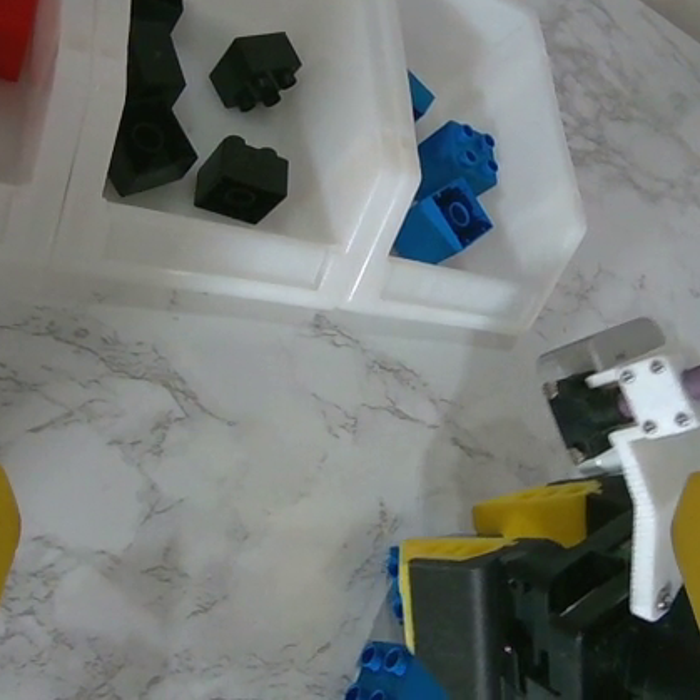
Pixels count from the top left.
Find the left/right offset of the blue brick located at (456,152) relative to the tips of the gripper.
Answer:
right 5.9 cm
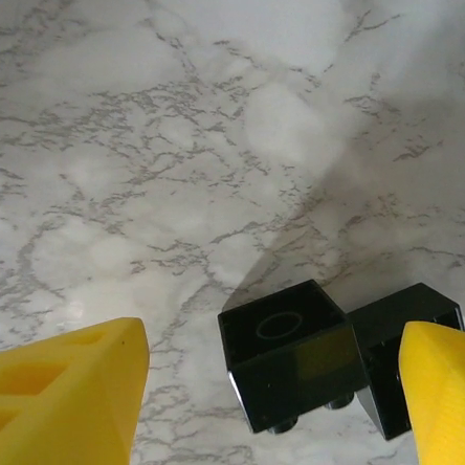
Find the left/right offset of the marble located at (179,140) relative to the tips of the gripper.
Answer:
left 2.7 cm
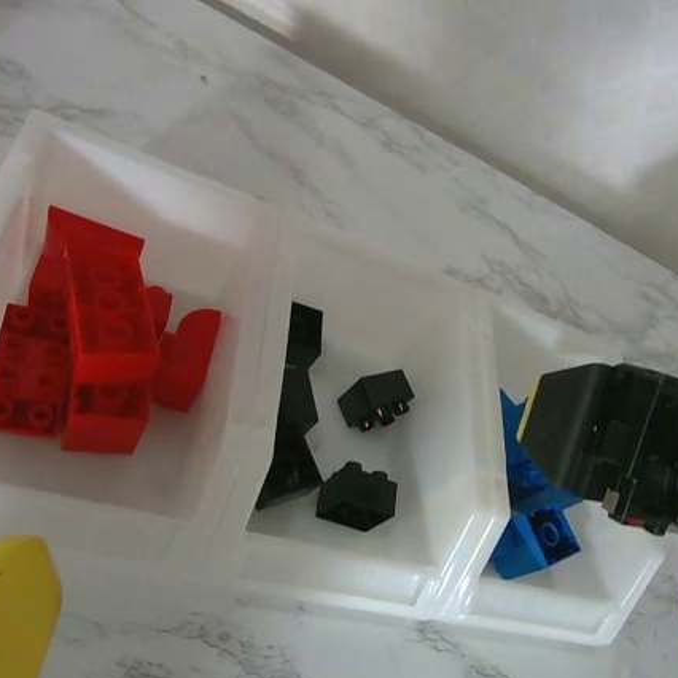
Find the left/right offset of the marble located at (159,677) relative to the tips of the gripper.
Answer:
left 9.1 cm
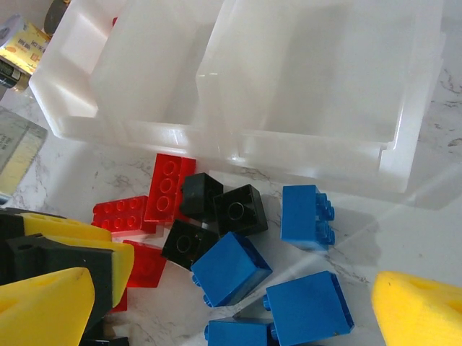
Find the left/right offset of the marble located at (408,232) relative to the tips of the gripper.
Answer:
right 10.7 cm
